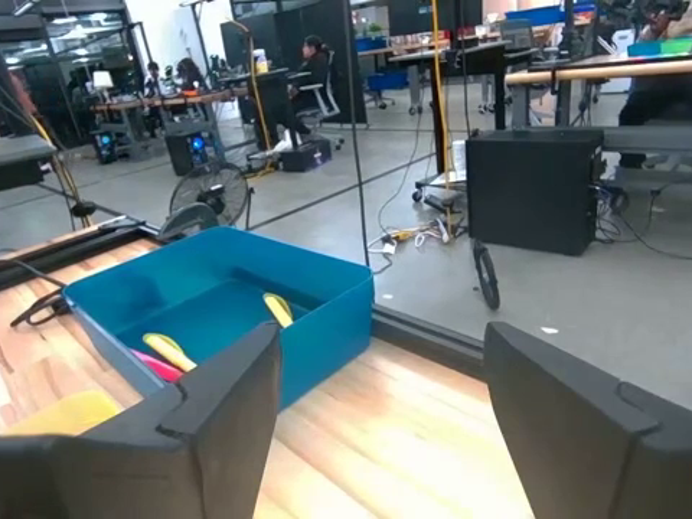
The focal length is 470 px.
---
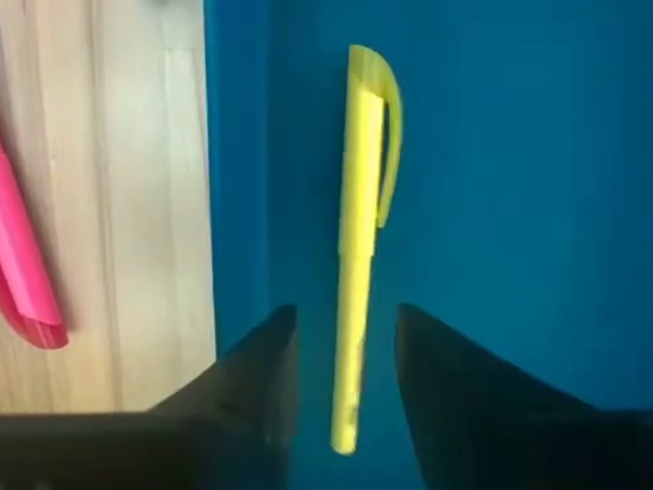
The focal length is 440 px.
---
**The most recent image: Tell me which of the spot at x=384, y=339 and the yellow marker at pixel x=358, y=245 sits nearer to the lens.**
yellow marker at pixel x=358, y=245

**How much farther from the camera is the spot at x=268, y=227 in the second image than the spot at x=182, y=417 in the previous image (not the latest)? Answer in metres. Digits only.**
0.09

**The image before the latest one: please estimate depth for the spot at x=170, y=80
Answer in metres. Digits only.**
5.11

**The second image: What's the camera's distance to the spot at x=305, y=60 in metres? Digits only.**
0.14

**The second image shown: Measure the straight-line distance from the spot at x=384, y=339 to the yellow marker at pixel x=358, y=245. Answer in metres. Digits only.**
0.04

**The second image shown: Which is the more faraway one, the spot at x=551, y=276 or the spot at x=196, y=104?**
spot at x=551, y=276

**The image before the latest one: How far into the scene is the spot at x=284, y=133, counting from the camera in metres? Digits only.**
5.20

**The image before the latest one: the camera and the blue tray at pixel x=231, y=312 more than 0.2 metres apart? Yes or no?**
yes

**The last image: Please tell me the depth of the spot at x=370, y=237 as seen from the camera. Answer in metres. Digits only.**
0.14

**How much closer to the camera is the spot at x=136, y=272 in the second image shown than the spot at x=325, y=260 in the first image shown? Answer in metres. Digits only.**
0.29

